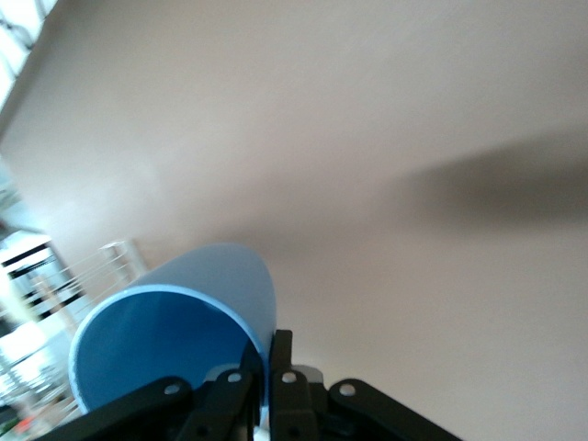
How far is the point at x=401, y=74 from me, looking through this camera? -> 32.2 cm.
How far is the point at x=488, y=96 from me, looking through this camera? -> 29.2 cm.
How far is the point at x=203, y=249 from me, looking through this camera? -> 17.7 cm.
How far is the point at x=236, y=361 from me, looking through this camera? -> 20.4 cm.
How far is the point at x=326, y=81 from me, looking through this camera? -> 36.5 cm.
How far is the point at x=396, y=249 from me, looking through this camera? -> 41.1 cm.
